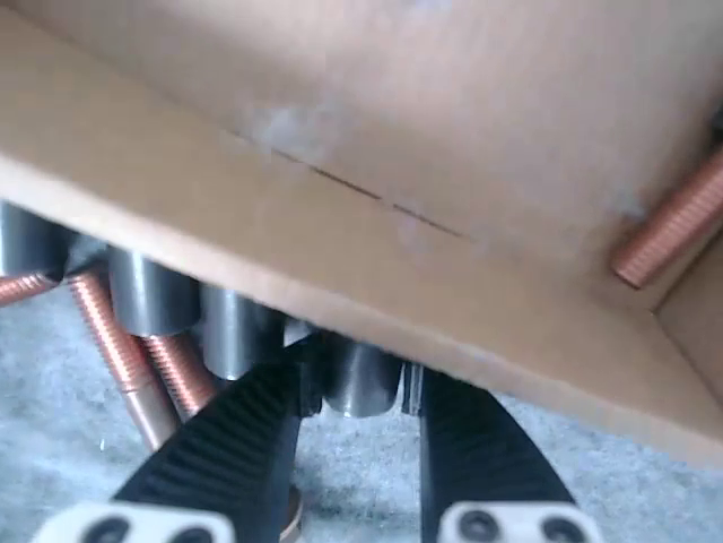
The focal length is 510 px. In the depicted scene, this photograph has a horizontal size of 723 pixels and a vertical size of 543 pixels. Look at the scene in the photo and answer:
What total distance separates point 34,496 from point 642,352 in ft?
0.550

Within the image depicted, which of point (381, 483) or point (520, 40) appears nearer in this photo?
point (520, 40)

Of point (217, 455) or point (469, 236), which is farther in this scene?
point (469, 236)

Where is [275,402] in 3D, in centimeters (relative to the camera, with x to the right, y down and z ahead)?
(-1.9, 2.6, 10.1)

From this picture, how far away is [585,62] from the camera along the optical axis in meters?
0.098

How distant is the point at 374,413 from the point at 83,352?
7.5 centimetres

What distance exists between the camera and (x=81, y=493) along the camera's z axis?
0.485 feet

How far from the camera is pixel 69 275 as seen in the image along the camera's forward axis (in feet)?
0.371

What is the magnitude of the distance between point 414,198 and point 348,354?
0.121 ft

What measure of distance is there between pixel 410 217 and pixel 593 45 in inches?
1.86

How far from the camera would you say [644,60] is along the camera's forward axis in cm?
9.7

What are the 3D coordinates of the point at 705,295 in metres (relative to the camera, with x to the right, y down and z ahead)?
(0.068, 0.005, 0.105)

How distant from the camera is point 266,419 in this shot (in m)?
0.098

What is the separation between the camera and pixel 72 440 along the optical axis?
14.0 cm

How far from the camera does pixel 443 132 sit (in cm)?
10.3

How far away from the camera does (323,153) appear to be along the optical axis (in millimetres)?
105

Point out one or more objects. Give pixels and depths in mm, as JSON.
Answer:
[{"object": "dark metal sleeve", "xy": [362, 398], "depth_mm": 116}, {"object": "cardboard box", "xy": [373, 148], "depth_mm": 104}]

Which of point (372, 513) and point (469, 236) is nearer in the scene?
point (469, 236)
